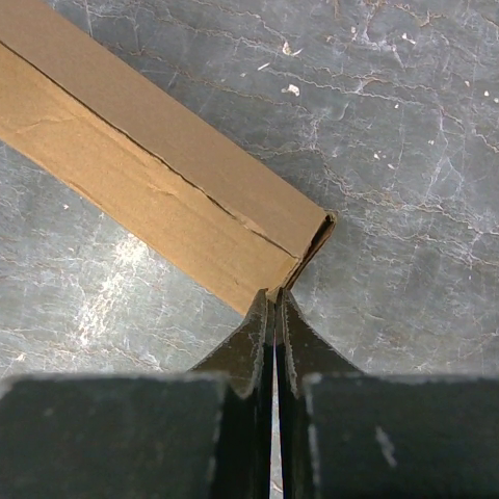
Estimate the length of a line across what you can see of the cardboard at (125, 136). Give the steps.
True size ≈ 5.8 cm
Edges: (83, 195), (159, 90)
Size in the image = √((159 − 83)² + (195 − 90)²) = 130 px
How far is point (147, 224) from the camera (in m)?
0.173
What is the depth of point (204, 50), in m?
0.245
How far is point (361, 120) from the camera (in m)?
0.245
